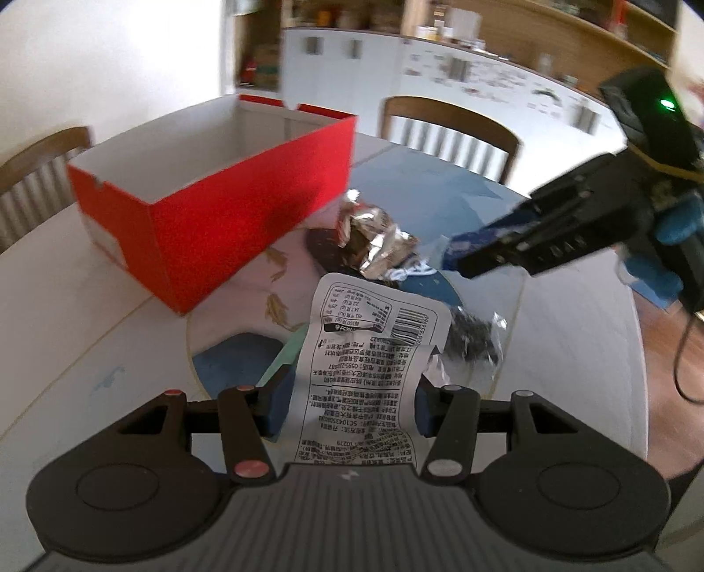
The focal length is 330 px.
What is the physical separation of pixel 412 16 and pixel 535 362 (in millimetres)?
2255

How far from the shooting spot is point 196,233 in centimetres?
22.6

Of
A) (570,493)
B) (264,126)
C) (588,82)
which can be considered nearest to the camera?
(570,493)

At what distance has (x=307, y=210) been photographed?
0.36 meters

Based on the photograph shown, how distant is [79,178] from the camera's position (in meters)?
0.23

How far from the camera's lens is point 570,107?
1.34 m

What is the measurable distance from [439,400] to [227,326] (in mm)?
199

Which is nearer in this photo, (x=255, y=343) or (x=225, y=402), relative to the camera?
(x=225, y=402)

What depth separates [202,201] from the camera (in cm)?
21.5

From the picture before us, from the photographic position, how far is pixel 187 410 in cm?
8.8

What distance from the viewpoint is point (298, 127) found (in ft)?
1.32

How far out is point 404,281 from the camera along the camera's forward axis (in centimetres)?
31.0

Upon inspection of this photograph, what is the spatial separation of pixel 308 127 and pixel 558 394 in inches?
16.44

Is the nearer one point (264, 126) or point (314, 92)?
point (264, 126)

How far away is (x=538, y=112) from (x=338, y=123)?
182.4cm

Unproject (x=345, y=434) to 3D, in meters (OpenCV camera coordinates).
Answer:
(-0.001, 0.060, 0.132)

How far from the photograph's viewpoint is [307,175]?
324mm

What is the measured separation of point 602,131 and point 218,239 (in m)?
2.08

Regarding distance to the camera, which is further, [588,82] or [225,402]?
[588,82]

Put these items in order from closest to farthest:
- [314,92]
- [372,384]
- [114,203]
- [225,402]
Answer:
[225,402] → [372,384] → [114,203] → [314,92]

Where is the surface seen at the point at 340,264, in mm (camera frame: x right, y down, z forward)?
(-8, -28, 323)

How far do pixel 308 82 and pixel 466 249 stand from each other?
2520 mm

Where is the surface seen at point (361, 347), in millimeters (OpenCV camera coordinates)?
(5, 23, 141)
